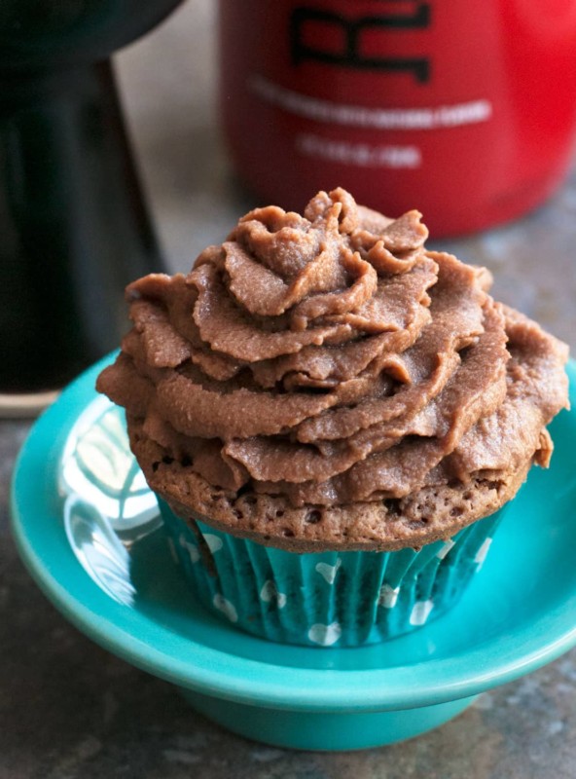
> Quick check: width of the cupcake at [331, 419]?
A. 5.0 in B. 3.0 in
B
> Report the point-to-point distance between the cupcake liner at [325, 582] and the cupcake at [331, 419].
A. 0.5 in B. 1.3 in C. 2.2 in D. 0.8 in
B
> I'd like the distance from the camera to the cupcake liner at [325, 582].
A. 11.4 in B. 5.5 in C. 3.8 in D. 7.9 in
A
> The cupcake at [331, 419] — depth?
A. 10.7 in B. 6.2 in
A
